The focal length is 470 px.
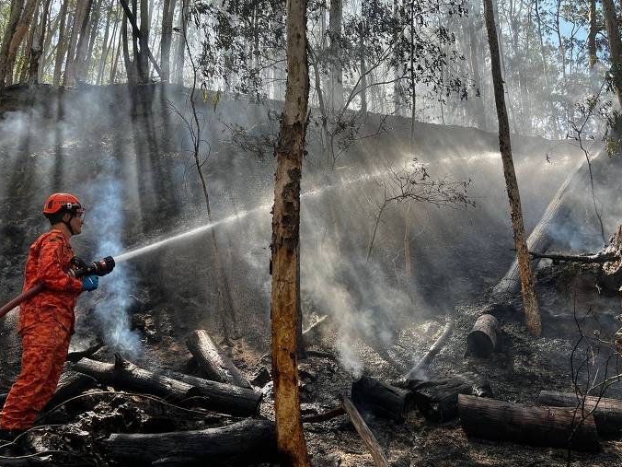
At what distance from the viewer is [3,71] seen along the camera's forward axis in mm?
9670

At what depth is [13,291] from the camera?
9.92 meters

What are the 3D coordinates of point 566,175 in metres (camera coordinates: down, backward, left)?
(-2.29, -18.82, -10.07)

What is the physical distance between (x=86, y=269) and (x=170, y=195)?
31.5 ft

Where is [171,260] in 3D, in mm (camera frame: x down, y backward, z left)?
(652, -11554, 3404)

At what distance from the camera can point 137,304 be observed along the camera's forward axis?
10.00 meters

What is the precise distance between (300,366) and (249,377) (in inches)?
38.6

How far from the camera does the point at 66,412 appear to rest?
5.14 m

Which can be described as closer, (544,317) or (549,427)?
(549,427)

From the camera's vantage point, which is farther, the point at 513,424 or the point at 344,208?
the point at 344,208

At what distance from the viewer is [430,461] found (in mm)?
4991

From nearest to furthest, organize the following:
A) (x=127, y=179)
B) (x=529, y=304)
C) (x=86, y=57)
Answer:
(x=529, y=304) < (x=127, y=179) < (x=86, y=57)

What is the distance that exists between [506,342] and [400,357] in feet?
6.48

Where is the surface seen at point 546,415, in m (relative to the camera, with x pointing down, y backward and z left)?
(1.95, -5.12, -2.52)

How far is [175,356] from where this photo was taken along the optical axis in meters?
8.67

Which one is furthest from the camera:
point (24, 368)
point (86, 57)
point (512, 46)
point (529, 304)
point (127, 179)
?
point (512, 46)

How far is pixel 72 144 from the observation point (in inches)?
596

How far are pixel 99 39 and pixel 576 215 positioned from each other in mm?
37956

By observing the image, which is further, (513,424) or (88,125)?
(88,125)

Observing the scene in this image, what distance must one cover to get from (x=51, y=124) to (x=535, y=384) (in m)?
15.8

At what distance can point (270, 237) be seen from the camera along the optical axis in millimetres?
12990

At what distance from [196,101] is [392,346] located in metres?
12.5

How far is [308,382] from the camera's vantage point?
7.73m
